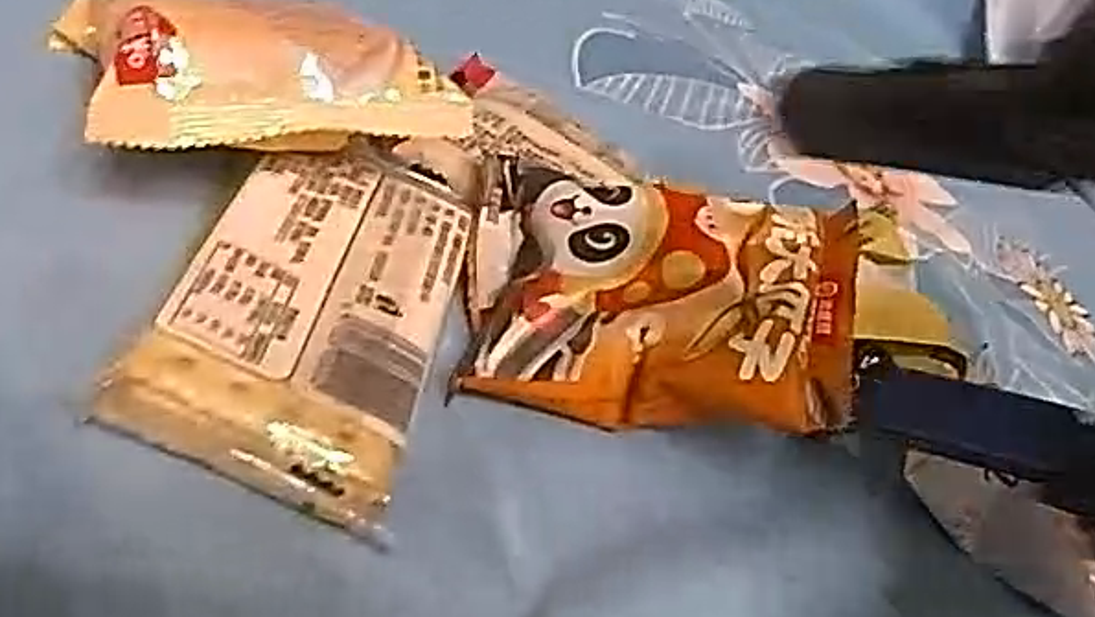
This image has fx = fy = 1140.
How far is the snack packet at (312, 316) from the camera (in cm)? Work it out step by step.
True span ~ 5.3 cm
Opposite edges: (188, 263), (433, 369)
Span in the image = sqrt((433 - 188)**2 + (369 - 263)**2) = 267 px
Depth = focal length * true span / span in the image = 1140 * 5.3 / 267 = 22.6 cm
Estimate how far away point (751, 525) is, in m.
0.259
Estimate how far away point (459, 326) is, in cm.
25.8
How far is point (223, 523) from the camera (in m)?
0.197
